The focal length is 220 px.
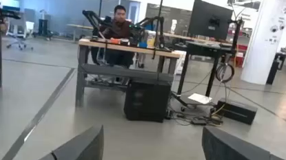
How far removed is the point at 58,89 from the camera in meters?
1.933

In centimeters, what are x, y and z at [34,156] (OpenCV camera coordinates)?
(-57.1, 40.3, 112.3)

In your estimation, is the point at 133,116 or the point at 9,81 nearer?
the point at 133,116

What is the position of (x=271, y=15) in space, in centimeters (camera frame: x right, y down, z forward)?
(179.3, -89.8, 323.6)

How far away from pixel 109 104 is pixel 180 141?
0.724 m

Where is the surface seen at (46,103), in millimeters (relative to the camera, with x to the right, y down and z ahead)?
(-734, 183, 1653)

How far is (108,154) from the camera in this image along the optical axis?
1235mm

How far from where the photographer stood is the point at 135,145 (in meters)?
1.368

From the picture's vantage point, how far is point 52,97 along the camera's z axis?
5.788 feet

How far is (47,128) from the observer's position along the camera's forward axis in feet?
4.475

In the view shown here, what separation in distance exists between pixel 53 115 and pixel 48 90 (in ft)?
1.443

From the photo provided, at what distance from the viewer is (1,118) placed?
4.512 feet

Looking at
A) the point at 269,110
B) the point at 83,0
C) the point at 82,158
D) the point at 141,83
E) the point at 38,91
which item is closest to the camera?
the point at 82,158

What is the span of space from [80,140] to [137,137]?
1.417 metres

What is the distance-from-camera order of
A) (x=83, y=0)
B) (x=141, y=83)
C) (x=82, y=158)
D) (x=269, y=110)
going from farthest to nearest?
(x=83, y=0)
(x=269, y=110)
(x=141, y=83)
(x=82, y=158)

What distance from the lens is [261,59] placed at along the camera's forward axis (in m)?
3.284

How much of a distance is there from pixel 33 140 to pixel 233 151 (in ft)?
4.484

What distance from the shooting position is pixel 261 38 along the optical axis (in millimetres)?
3251

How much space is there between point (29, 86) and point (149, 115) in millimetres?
1084

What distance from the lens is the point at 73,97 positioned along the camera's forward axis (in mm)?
1838

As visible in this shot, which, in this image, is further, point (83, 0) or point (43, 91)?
point (83, 0)

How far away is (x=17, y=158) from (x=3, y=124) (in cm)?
36.0

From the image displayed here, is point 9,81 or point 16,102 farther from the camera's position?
point 9,81
